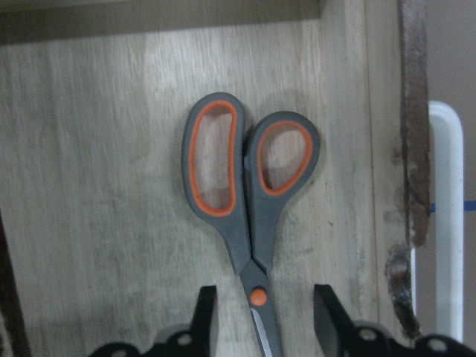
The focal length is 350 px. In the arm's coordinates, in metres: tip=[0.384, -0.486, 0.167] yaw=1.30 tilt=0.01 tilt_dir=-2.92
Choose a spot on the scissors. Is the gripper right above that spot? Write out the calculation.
Scissors: pixel (250, 193)
Going straight down, the gripper lands at: (260, 270)
Error right in the image ≈ -0.006 m
Error up in the image ≈ 0.046 m
Image right, in the arm's axes = (cos(yaw), sin(yaw)) = (cos(1.30), sin(1.30)) = (0.267, 0.964)
Image up, in the arm's axes = (-sin(yaw), cos(yaw)) = (-0.964, 0.267)
Move = error right × image right + error up × image up = -0.006 × (0.267, 0.964) + 0.046 × (-0.964, 0.267) = (-0.046, 0.006) m
Goal = tip + move = (0.384, -0.486) + (-0.046, 0.006) = (0.338, -0.480) m
Length of the move = √((-0.046)² + 0.006²) = 0.046 m
Lined up (within 0.02 m)? 0.046 ≥ 0.02, so no
